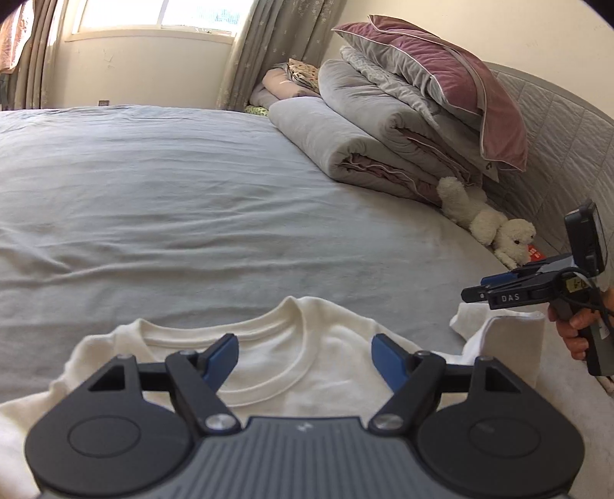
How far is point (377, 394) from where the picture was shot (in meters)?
0.222

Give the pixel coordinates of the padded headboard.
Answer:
(556, 146)

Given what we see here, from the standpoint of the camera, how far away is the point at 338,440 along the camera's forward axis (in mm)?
54

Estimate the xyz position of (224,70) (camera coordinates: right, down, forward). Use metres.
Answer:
(-0.618, -1.543, 1.744)

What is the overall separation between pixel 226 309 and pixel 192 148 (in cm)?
49.1

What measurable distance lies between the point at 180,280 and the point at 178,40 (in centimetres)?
223.0

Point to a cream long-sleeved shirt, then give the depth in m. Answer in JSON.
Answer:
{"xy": [291, 368], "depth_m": 0.217}

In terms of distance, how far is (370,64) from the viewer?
0.760 meters

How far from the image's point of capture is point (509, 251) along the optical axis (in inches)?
23.21

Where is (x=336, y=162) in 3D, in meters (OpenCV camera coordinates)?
(0.072, -0.248, 0.623)

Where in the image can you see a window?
(153,15)

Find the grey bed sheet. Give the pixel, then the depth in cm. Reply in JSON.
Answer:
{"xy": [172, 214], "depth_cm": 34.9}

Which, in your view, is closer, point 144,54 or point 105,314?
point 105,314

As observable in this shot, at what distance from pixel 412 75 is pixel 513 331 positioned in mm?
662

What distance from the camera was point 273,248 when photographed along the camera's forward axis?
0.355m

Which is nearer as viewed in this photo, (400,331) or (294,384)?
(294,384)

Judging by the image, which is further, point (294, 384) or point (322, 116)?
point (322, 116)

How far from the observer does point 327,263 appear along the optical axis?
364mm

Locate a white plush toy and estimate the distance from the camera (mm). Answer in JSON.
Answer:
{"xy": [487, 227], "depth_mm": 605}

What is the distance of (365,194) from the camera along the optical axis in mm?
635

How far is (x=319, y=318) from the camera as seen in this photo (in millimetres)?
264

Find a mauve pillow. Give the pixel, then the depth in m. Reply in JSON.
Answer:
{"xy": [441, 77], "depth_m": 0.458}

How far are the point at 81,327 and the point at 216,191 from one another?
1.031 ft
